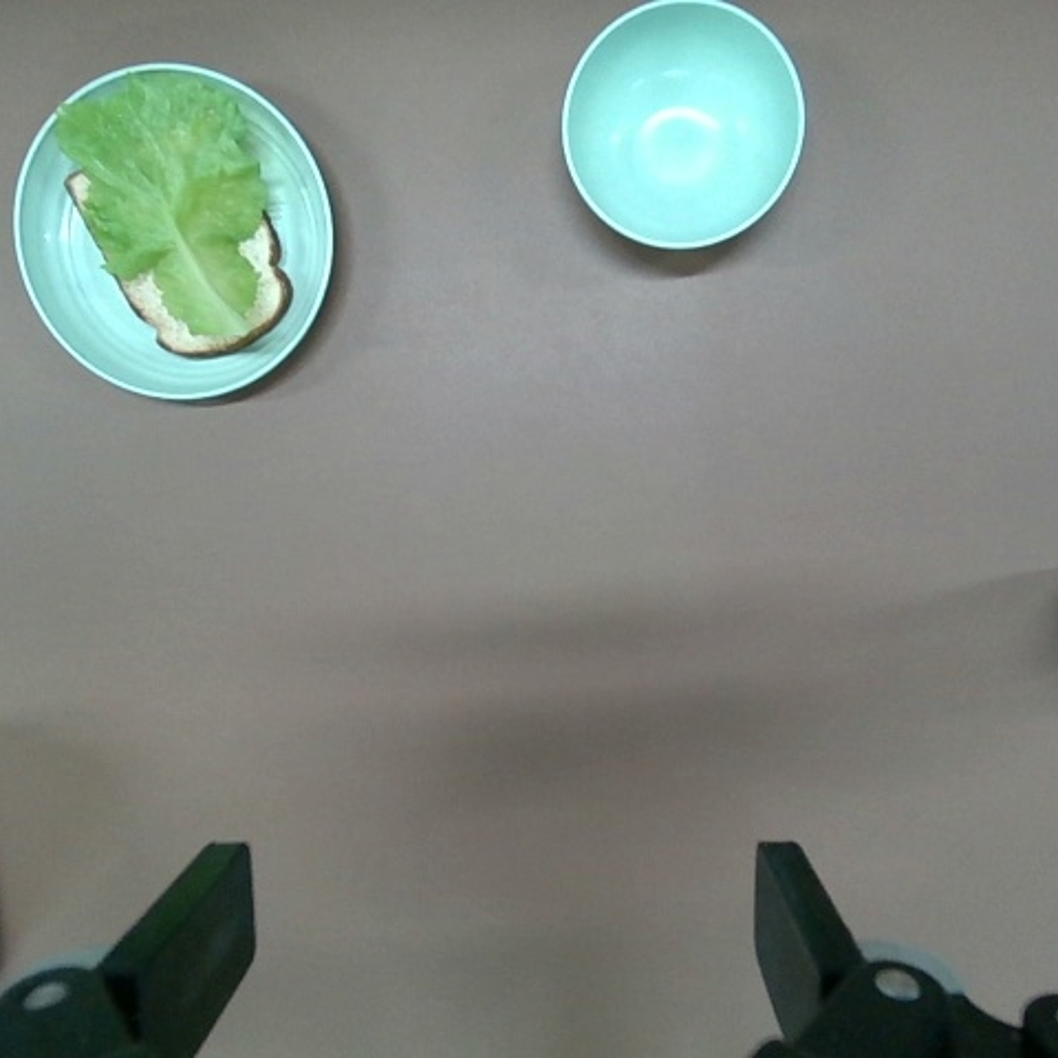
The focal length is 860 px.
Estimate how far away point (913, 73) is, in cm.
50.9
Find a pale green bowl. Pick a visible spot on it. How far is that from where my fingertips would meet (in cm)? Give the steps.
Where the fingertips would meet: at (506, 861), depth: about 16.4 cm
Pale green bowl: at (682, 104), depth: about 50.9 cm
Forward = object depth - fingertip depth = 50.9 - 16.4 = 34.5 cm
Right of the fingertips: about 8.4 cm
Down from the fingertips: about -32.2 cm
Total distance = sqrt(forward^2 + right^2 + down^2) = sqrt(34.5^2 + 8.4^2 + (-32.2)^2) = 47.9 cm
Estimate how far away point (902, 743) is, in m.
0.565
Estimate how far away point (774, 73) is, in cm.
47.9
